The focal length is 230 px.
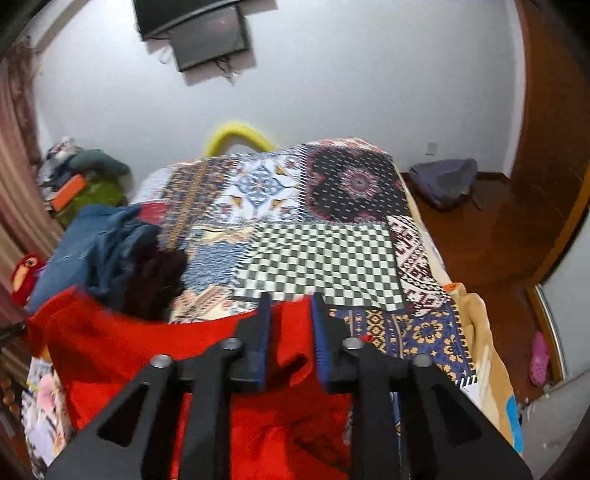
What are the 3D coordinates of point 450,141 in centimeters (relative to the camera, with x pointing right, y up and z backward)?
(112.9, 71.5, -114.7)

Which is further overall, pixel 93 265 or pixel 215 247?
pixel 215 247

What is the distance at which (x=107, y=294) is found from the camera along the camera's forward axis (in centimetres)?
21.3

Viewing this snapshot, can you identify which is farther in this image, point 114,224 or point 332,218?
point 332,218

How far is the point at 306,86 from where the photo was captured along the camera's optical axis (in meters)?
1.017

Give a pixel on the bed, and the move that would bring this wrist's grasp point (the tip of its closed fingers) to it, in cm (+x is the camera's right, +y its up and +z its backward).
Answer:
(317,254), offset (5.2, 1.9, -26.7)

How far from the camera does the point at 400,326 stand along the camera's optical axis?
285 mm

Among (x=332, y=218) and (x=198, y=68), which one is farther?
(x=198, y=68)

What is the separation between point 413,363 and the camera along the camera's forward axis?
2.44 inches

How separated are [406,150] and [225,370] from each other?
1.579 m

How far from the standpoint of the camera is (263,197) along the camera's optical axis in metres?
0.518

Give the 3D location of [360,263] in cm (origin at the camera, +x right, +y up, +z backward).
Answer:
(13.0, -3.3, -39.1)

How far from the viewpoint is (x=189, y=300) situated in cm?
33.7

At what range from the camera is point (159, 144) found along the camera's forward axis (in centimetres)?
123.1

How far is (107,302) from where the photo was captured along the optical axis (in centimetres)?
21.2

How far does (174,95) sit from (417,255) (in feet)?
4.696

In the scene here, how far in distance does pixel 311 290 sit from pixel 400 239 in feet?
0.722

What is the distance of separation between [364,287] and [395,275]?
0.220 ft
